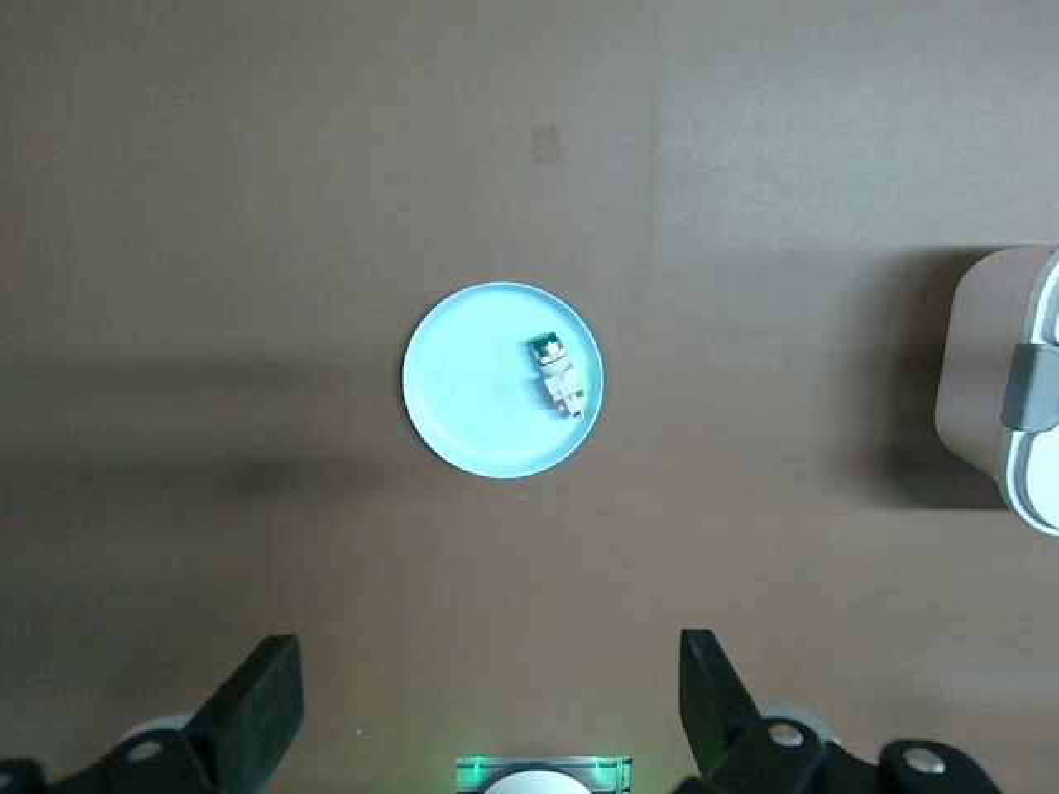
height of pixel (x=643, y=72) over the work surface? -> approx. 0.0cm
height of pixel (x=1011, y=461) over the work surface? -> approx. 14.6cm
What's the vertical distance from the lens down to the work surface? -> approx. 59.5cm
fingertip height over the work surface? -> approx. 45.0cm
